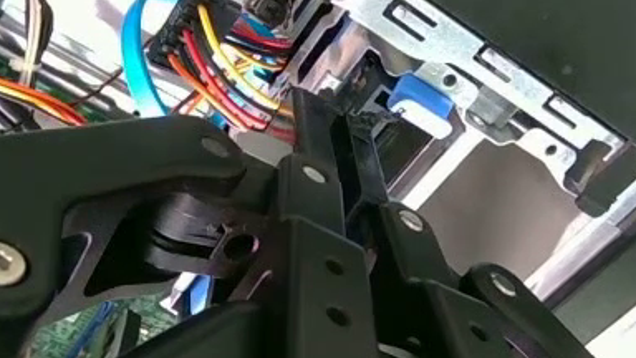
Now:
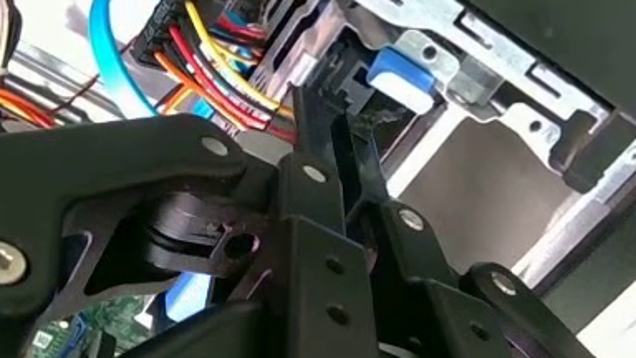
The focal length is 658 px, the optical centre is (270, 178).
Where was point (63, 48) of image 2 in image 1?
[93, 39]
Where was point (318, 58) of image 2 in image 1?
[342, 80]
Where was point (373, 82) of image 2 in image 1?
[395, 108]
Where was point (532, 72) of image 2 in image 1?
[549, 103]
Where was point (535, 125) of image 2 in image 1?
[551, 149]
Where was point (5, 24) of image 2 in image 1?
[38, 21]
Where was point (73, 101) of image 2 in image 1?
[102, 90]
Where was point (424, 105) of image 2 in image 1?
[443, 131]
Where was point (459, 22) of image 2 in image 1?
[479, 56]
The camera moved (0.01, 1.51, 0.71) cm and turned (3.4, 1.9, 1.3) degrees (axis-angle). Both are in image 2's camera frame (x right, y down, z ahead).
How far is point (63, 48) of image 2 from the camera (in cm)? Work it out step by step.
In image 1: (93, 39)
Lens distortion: small
With the camera's turn undone = (93, 39) rotated by (-3.4, -1.9, -1.3) degrees = (69, 82)
Disparity in y = 82 - 48 = 34 px
Pixels from centre = 82 - 178 = -96 px
Depth = (focal length * move down - pixels from centre * move ahead) / disparity = (658 * 1.51 - (-96) * 0.71) / 34 = (993.58 - (-68.16)) / 34 = 1061.74 / 34 = 31.2 cm
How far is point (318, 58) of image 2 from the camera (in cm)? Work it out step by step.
In image 1: (342, 80)
Lens distortion: small
With the camera's turn undone = (342, 80) rotated by (-3.4, -1.9, -1.3) degrees = (318, 119)
Disparity in y = 119 - 58 = 61 px
Pixels from centre = 119 - 178 = -59 px
Depth = (focal length * move down - pixels from centre * move ahead) / disparity = (658 * 1.51 - (-59) * 0.71) / 61 = (993.58 - (-41.89)) / 61 = 1035.47 / 61 = 17.0 cm
